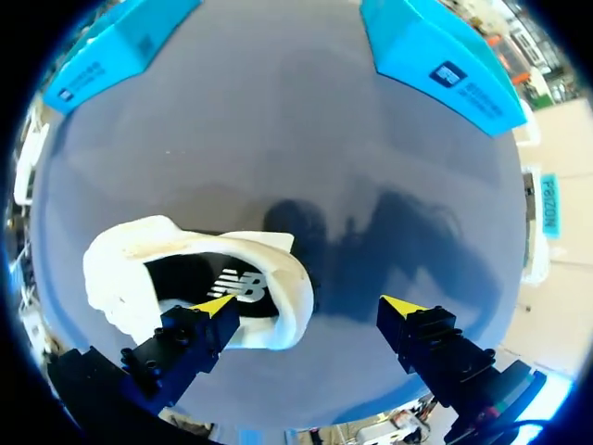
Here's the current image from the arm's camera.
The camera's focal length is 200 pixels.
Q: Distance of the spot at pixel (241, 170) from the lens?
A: 20.1 centimetres
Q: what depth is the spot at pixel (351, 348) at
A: 23.0 centimetres
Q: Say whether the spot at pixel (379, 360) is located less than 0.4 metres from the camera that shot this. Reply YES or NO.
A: YES
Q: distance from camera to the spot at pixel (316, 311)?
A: 22.0 centimetres
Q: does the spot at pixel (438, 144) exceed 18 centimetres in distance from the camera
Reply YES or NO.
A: YES
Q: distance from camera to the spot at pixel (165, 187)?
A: 18.4 centimetres
